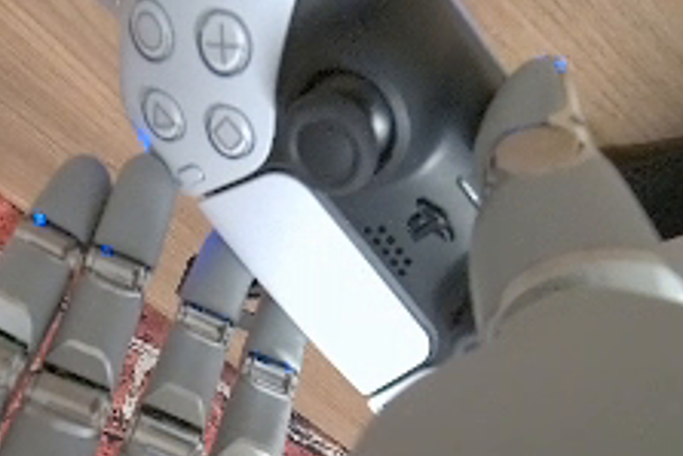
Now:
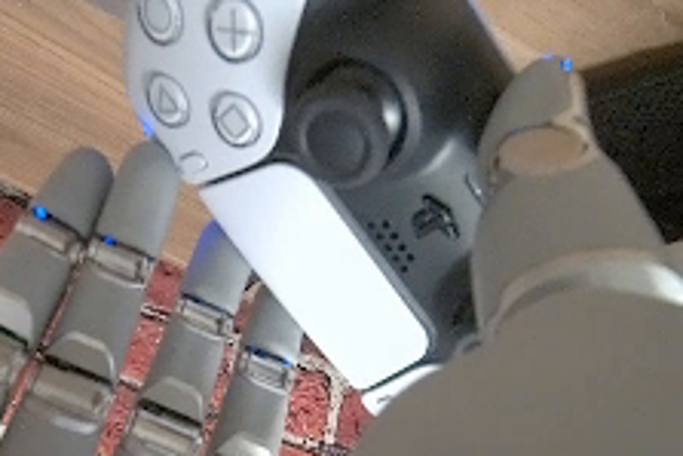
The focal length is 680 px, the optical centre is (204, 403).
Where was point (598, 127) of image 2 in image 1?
hidden
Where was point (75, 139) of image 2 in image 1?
[31, 120]
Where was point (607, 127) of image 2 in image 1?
hidden
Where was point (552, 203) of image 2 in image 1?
on the gripper
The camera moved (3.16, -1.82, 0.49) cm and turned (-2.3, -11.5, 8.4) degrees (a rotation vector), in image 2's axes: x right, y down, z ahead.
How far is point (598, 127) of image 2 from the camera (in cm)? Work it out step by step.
In image 1: hidden, so can't triangulate
Depth by eye ≈ 26.7 cm
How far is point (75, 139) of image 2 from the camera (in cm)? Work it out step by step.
In image 1: (31, 120)
Lens distortion: small, but non-square pixels can throw off triangulation
Depth by eye ≈ 45.4 cm
